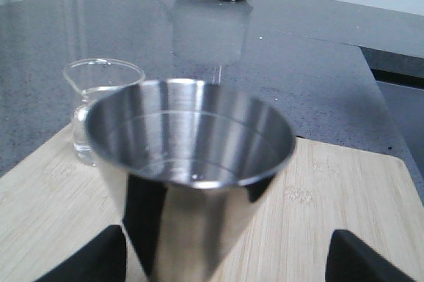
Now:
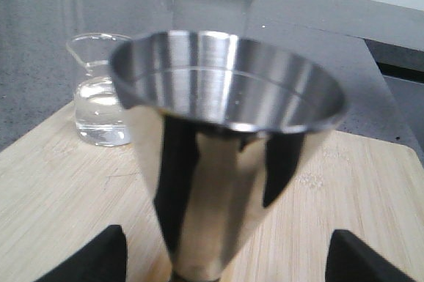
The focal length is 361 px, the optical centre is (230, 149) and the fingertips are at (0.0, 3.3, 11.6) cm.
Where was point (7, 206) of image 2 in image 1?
[8, 230]
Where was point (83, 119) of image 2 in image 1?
[80, 140]
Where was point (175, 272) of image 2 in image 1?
out of view
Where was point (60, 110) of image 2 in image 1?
[59, 132]
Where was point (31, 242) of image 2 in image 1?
[30, 265]
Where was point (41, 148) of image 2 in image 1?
[41, 170]
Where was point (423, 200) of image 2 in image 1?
[410, 212]
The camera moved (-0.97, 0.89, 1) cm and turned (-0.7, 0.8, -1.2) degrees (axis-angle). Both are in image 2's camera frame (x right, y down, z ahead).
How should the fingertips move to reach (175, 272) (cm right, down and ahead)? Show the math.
Match in image 1: out of view, so can't triangulate
Depth by eye ≈ 9.7 cm
Right of the camera = (x − centre x) × depth ÷ focal length = (175 − 230) × 9.7 ÷ 361 = -1.5 cm
Down from the camera = (y − centre y) × depth ÷ focal length = (272 − 149) × 9.7 ÷ 361 = 3.3 cm
From the fingertips = (right, down, depth) − fingertips = (-1.5, 3.3, 9.7) − (0.0, 3.3, 11.6) = (-1.5, 0.0, -1.9) cm
Between the fingers? yes
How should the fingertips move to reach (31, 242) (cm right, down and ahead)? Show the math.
Match in image 1: (30, 265)
Lens distortion: small, but the parallax is too slight for a reliable depth
Depth by eye ≈ 16.7 cm
Right of the camera = (x − centre x) × depth ÷ focal length = (31 − 230) × 16.7 ÷ 361 = -9.2 cm
Down from the camera = (y − centre y) × depth ÷ focal length = (242 − 149) × 16.7 ÷ 361 = 4.3 cm
From the fingertips = (right, down, depth) − fingertips = (-9.2, 4.3, 16.7) − (0.0, 3.3, 11.6) = (-9.2, 1.0, 5.1) cm
Between the fingers? no
